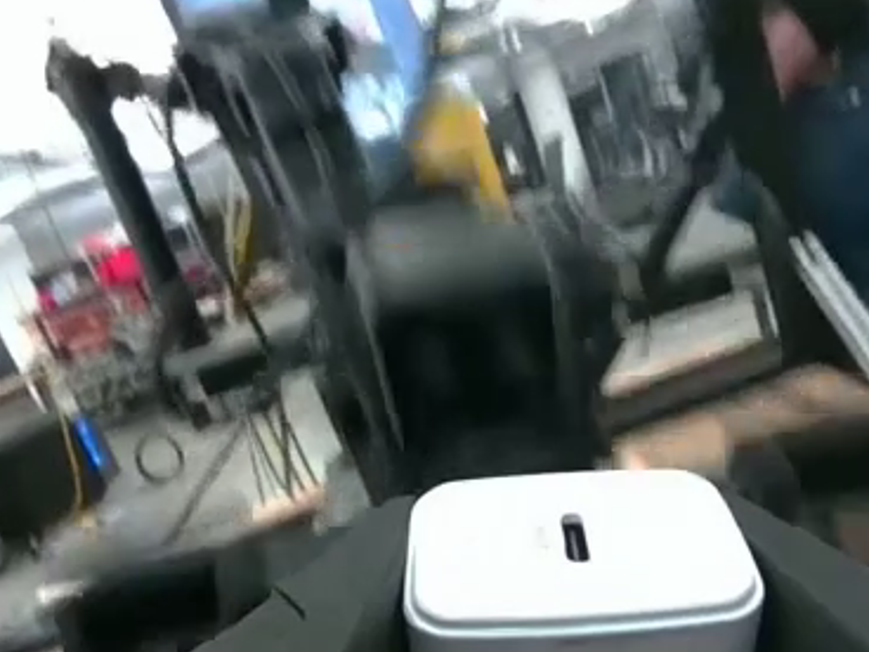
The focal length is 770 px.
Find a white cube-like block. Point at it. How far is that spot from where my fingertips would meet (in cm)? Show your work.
Where the fingertips would meet: at (576, 525), depth ≈ 11.0 cm
White cube-like block: at (584, 589), depth ≈ 7.8 cm
Forward = object depth - fingertip depth = 7.8 - 11.0 = -3.2 cm
Right of the fingertips ≈ -0.2 cm
Down from the fingertips ≈ 0.1 cm
Distance = sqrt(forward^2 + right^2 + down^2) = sqrt((-3.2)^2 + (-0.2)^2 + 0.1^2) = 3.2 cm
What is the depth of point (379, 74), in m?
1.017
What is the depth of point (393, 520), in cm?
9.6
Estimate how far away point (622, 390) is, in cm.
69.2
